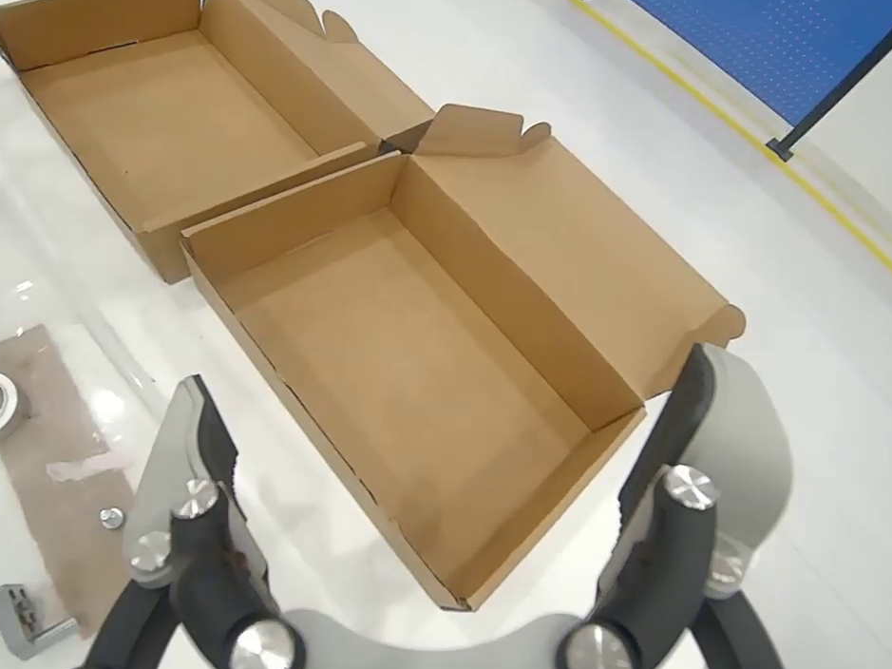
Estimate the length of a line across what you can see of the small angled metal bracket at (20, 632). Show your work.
Physical size ≈ 2.8 cm
Edges: (9, 650), (38, 606)
Size in pixels = √((38 − 9)² + (650 − 606)²) = 53 px
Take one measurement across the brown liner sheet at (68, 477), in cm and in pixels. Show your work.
Physical size ≈ 6.9 cm
Edges: (18, 499), (124, 454)
Size in pixels = √((124 − 18)² + (499 − 454)²) = 115 px
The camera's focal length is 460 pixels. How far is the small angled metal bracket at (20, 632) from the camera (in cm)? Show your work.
Depth = focal length × physical size ÷ size in pixels = 460 × 2.8 ÷ 53 = 24.3 cm
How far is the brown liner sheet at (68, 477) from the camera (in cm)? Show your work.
Depth = focal length × physical size ÷ size in pixels = 460 × 6.9 ÷ 115 = 27.6 cm
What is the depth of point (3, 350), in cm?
31.1
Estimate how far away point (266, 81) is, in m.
0.49
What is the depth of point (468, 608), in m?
0.26
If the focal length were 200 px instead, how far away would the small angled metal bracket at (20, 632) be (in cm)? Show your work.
Depth = focal length × physical size ÷ size in pixels = 200 × 2.8 ÷ 53 = 10.6 cm
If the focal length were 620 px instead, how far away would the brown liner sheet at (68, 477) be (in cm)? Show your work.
Depth = focal length × physical size ÷ size in pixels = 620 × 6.9 ÷ 115 = 37.2 cm
